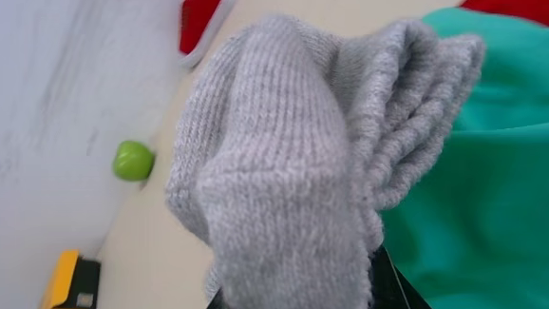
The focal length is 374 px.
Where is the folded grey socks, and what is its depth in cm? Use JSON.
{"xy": [295, 220], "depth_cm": 5.4}
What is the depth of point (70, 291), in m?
0.641
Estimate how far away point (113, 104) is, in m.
0.656
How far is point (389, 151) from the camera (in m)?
0.074
